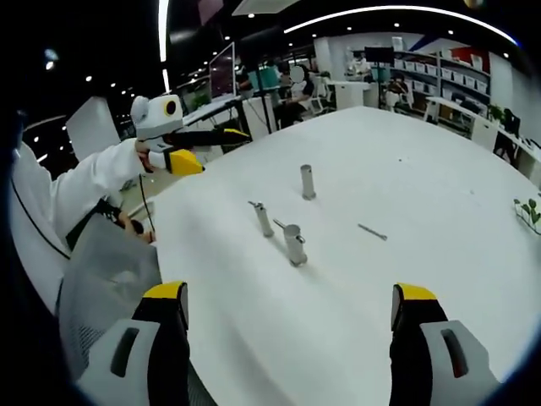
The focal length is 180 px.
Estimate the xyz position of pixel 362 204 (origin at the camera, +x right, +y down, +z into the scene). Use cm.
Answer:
(14.5, -0.6, 30.0)

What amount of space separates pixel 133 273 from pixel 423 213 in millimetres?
544

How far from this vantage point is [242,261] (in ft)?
0.847

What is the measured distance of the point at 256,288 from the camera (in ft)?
0.728

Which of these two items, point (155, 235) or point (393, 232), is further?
point (155, 235)

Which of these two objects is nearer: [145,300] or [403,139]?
[145,300]

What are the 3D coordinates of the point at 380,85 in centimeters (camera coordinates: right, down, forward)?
(203.4, -248.1, 263.0)

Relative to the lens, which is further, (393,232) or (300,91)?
(300,91)

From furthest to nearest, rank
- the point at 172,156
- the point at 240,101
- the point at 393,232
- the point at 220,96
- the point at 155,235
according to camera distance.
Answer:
the point at 220,96
the point at 240,101
the point at 155,235
the point at 393,232
the point at 172,156

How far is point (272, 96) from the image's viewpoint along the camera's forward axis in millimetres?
2036

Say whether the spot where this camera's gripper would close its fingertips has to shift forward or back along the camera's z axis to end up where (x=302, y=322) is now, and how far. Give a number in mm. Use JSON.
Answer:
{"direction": "forward", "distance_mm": 51}

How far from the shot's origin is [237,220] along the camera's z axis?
329 mm

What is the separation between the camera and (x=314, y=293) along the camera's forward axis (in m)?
0.202

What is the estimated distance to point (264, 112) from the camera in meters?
1.739

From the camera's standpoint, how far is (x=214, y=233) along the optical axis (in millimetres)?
316

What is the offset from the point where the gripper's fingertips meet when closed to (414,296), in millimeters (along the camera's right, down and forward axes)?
(73, -10, -52)

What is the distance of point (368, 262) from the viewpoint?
21.5cm

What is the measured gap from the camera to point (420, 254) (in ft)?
0.652

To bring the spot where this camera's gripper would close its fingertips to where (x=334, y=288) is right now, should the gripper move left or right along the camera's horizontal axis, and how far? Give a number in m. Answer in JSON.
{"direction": "right", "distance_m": 0.062}

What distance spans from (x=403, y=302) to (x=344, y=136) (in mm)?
573

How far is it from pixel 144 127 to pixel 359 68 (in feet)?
15.458

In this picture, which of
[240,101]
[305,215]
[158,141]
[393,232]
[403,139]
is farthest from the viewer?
[240,101]

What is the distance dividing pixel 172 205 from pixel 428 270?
567 mm

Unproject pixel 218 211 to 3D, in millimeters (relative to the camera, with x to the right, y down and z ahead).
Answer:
(-132, 8, 364)

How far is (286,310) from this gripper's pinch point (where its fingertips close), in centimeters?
9.1

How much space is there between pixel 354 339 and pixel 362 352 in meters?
0.019

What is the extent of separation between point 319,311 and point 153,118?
33.9 cm
